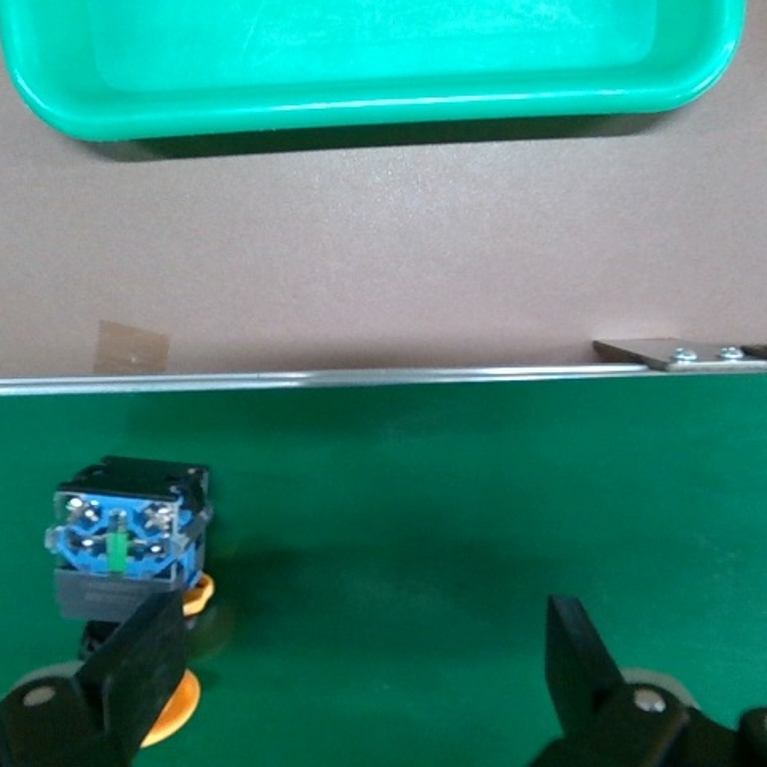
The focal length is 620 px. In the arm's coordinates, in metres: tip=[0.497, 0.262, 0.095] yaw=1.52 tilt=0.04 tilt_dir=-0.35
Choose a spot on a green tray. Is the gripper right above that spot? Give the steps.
Green tray: at (111, 71)
Spot straight below the gripper: (377, 558)
Offset right in the image ≈ -0.102 m
Offset up in the image ≈ 0.168 m
Image right, in the arm's axes = (cos(yaw), sin(yaw)) = (cos(1.52), sin(1.52)) = (0.051, 0.999)
Image up, in the arm's axes = (-sin(yaw), cos(yaw)) = (-0.999, 0.051)
Move = offset right × image right + offset up × image up = -0.102 × (0.051, 0.999) + 0.168 × (-0.999, 0.051) = (-0.173, -0.093) m
Target = tip + move = (0.497, 0.262) + (-0.173, -0.093) = (0.324, 0.169) m
Distance to move = √((-0.173)² + (-0.093)²) = 0.196 m
Lined up (within 0.02 m)? 0.196 ≥ 0.02, so no
